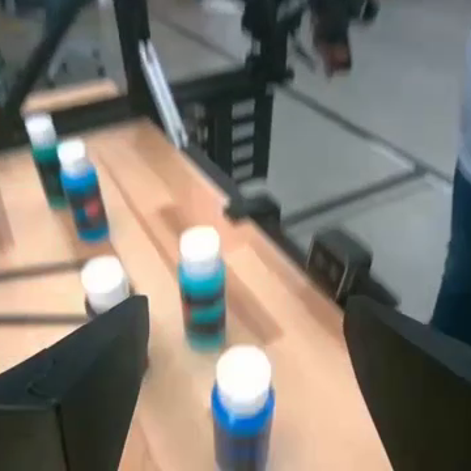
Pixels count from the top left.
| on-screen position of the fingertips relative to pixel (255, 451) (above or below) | above |
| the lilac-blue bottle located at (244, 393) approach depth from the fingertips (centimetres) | 6.8 |
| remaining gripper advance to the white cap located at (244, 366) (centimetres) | 8.1 |
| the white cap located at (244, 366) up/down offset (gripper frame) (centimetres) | down by 7.7 |
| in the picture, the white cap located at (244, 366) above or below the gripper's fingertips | below |
